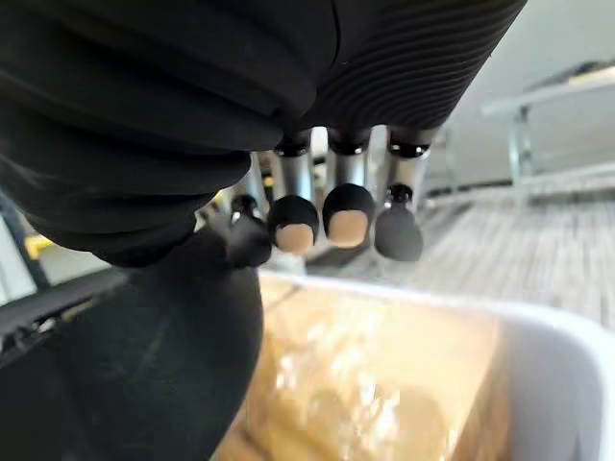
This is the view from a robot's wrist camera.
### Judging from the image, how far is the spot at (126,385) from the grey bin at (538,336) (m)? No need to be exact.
0.17

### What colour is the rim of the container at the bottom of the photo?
The rim of the container is white.

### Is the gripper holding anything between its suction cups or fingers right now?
No, nothing can be seen held by the gripper.

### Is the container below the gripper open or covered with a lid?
The container is open at the top.

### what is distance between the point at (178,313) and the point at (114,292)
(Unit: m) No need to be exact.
0.02

